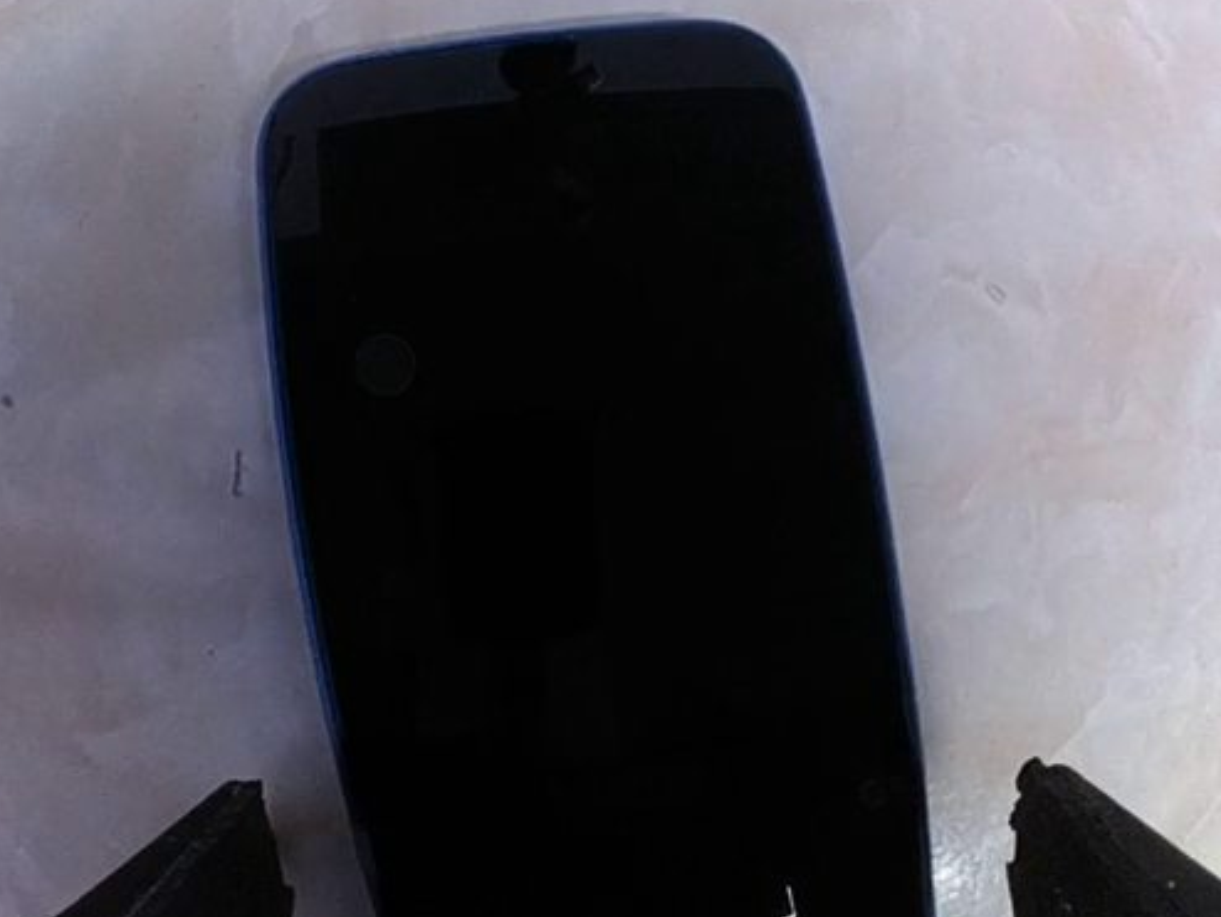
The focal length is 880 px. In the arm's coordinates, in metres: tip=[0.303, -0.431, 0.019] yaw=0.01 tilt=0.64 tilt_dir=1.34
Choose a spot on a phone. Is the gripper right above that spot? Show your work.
Phone: pixel (596, 559)
Spot straight below the gripper: (640, 825)
Error right in the image: about -0.005 m
Error up in the image: about 0.033 m
Image right, in the arm's axes = (cos(yaw), sin(yaw)) = (cos(0.01), sin(0.01)) = (1.000, 0.010)
Image up, in the arm's axes = (-sin(yaw), cos(yaw)) = (-0.010, 1.000)
Move = error right * image right + error up * image up = -0.005 * (1.000, 0.010) + 0.033 * (-0.010, 1.000) = (-0.005, 0.033) m
New position = tip + move = (0.303, -0.431) + (-0.005, 0.033) = (0.298, -0.398) m
Length of the move = sqrt((-0.005)^2 + 0.033^2) = 0.033 m
Lined up (within 0.02 m)? 0.033 >= 0.02, so no
